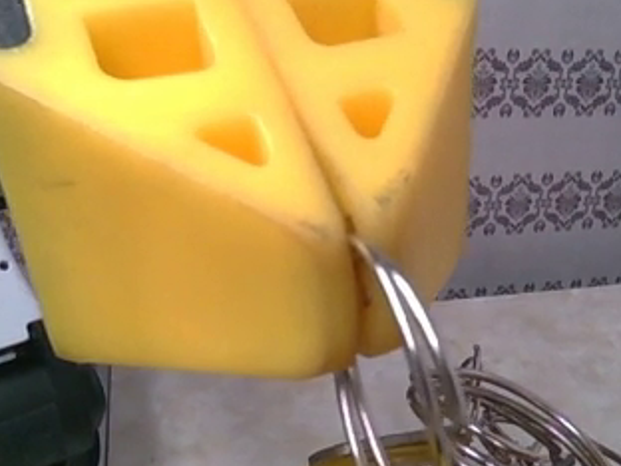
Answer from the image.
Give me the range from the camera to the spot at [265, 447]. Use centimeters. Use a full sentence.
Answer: From where the picture was taken, the spot at [265, 447] is about 57.8 cm away.
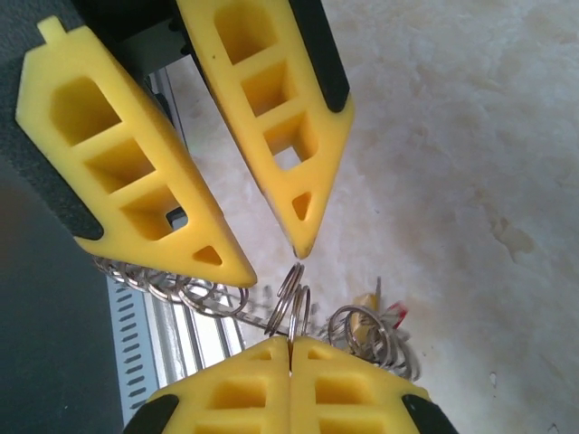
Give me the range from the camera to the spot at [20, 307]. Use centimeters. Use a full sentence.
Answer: From where the picture was taken, the spot at [20, 307] is about 40.2 cm away.
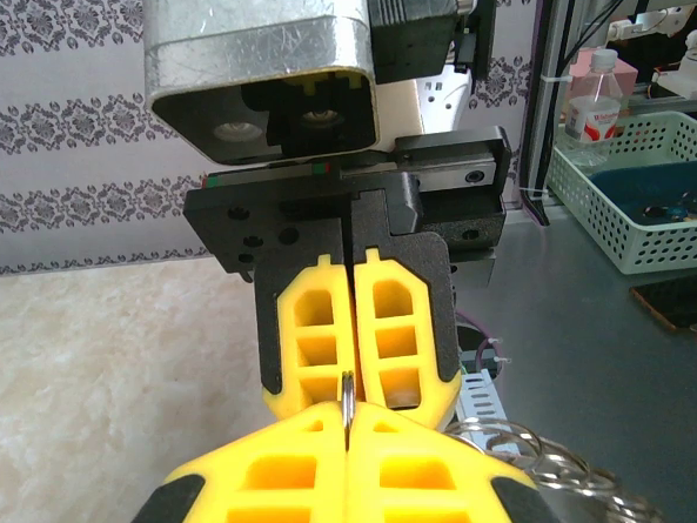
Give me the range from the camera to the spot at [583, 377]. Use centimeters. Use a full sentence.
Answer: From where the picture was taken, the spot at [583, 377] is about 49.1 cm away.
